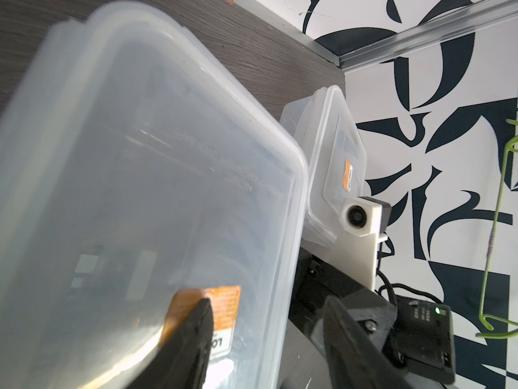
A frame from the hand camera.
(1) Which lateral direction should the orange sticker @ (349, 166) be displaced in so that it is horizontally centred in the frame, the camera remaining stationary?
Solution: Left.
(2) Which side of the frame must the lid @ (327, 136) be shifted toward so it is in line with the gripper?
Solution: Left.
